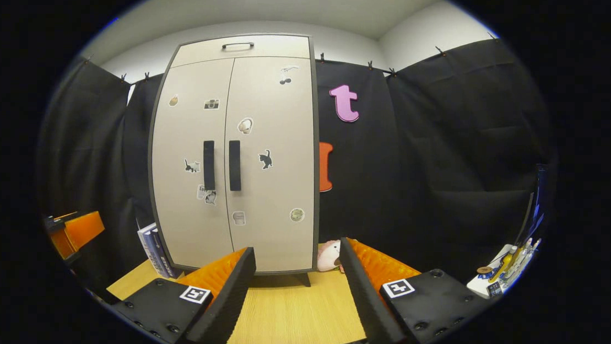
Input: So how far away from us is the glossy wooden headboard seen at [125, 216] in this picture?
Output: Not in this picture.
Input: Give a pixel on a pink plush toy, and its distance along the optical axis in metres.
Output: [329, 256], 0.738 meters
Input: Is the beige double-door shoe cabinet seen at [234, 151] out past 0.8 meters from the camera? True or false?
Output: False.
